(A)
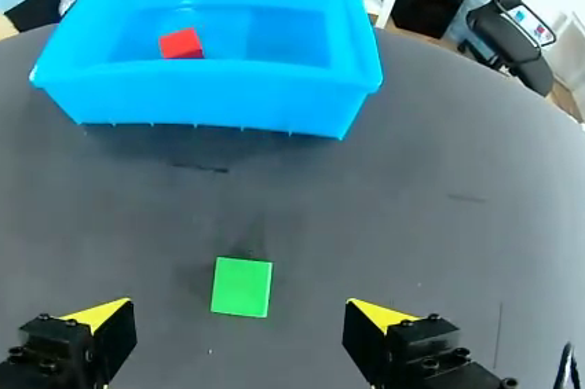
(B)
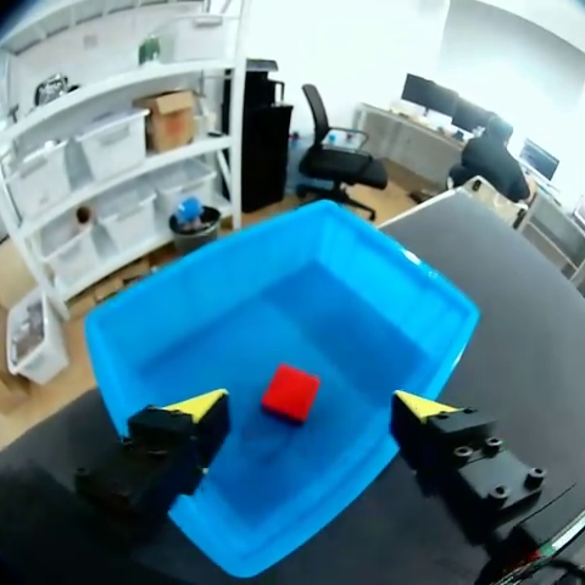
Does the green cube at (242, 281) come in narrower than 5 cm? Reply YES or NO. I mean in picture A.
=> YES
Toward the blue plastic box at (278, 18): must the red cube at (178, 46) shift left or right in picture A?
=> Right
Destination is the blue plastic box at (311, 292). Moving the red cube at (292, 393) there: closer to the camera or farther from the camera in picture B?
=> Farther
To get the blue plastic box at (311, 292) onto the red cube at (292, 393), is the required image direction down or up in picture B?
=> Down
